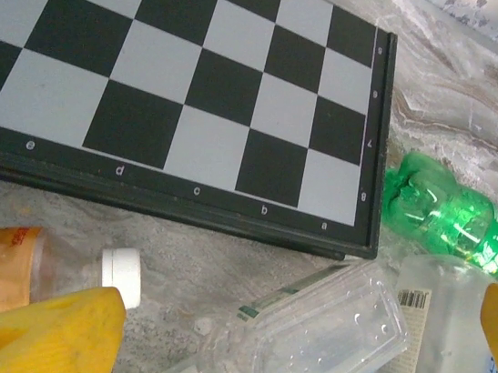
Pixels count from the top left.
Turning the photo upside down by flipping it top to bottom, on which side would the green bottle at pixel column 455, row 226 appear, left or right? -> right
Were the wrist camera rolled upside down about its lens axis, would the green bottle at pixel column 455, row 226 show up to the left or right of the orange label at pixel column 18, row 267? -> left
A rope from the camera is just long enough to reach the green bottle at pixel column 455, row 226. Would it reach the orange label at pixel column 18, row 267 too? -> yes
